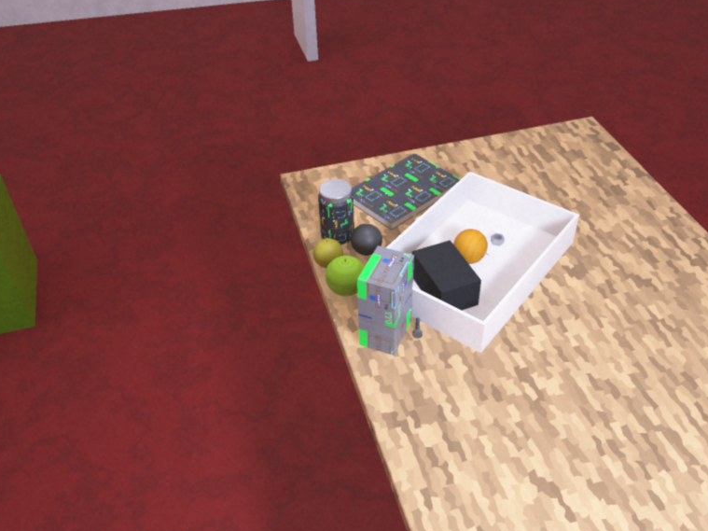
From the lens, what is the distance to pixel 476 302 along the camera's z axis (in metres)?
1.43

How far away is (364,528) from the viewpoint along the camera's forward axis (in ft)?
5.85

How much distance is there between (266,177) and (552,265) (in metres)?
1.57

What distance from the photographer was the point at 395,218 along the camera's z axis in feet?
5.30

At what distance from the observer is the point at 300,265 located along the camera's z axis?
2.48 meters

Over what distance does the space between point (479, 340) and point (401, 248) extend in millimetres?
273

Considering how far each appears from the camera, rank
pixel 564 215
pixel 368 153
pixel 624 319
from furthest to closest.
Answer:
pixel 368 153
pixel 564 215
pixel 624 319

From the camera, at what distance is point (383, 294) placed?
4.127 ft

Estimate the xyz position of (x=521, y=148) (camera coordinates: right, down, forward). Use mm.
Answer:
(415, -288, 1833)

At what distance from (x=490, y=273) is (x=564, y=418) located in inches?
14.25

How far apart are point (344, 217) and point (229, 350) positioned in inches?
33.10

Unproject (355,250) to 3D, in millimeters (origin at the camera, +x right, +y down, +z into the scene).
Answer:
(4, -31, 1536)

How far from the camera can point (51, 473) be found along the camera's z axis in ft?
6.30

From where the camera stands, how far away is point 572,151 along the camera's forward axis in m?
1.82

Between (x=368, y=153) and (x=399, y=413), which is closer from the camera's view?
(x=399, y=413)

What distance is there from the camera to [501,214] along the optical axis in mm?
1643

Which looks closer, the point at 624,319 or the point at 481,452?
the point at 481,452

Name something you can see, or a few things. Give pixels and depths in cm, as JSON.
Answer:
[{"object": "jar", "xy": [336, 210], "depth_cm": 151.4}, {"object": "box", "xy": [446, 275], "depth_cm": 140.2}, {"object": "book", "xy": [402, 190], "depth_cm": 168.9}, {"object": "ball", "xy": [366, 239], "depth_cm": 151.1}]
